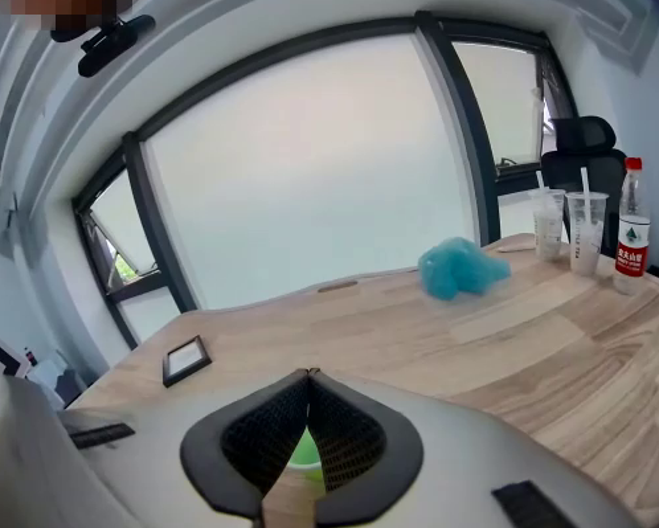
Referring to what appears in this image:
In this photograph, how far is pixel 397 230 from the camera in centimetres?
89.4

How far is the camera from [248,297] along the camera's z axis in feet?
3.345

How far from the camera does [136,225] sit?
99.1 cm

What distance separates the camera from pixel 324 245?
92.3cm

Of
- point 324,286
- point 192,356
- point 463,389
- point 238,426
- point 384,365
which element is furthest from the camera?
point 324,286

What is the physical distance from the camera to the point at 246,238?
926mm

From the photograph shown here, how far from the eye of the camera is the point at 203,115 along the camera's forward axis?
751 mm

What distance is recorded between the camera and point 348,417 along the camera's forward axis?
2.83 inches

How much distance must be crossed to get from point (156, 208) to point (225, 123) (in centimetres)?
59.3

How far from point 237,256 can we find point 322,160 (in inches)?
24.21

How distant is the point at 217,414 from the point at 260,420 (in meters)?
0.018

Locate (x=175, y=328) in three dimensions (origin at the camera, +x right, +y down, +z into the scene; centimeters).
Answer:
(-52.6, 22.3, 55.4)

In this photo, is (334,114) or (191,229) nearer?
(334,114)

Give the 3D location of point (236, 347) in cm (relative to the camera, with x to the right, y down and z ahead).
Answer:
(-20.1, 18.2, 38.7)

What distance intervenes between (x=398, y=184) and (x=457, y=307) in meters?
0.669

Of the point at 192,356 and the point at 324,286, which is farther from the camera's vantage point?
the point at 324,286

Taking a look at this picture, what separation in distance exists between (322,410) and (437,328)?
10.67 inches

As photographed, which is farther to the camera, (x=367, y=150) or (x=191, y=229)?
(x=191, y=229)

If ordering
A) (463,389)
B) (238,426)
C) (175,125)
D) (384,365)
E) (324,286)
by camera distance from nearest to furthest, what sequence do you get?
(238,426), (463,389), (384,365), (324,286), (175,125)

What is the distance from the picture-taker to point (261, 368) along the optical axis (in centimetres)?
30.8

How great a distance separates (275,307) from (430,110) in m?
1.037

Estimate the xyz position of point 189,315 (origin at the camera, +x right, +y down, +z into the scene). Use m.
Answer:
(-0.533, 0.198, 0.649)

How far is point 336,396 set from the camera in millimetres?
80
